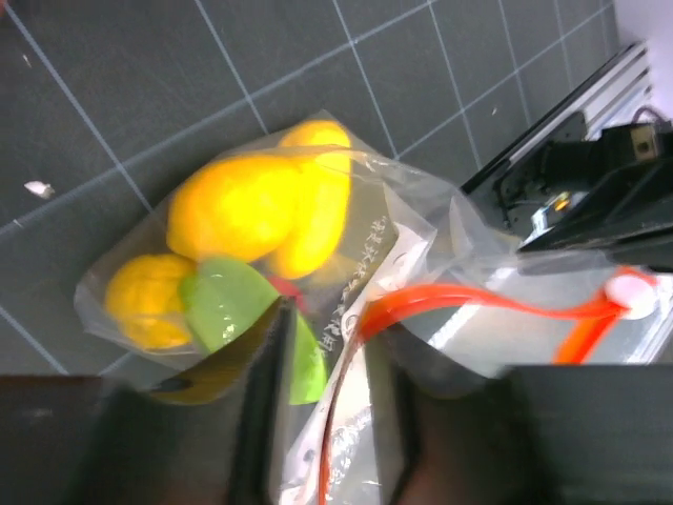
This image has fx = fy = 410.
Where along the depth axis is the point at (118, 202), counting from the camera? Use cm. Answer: I'd say 27 cm.
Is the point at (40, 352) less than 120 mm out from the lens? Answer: no
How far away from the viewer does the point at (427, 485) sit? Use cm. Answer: That's 6 cm.
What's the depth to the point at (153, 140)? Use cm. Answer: It's roughly 28 cm from the lens.
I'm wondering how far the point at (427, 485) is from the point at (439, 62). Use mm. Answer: ~419 mm
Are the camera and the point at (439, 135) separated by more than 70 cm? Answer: no
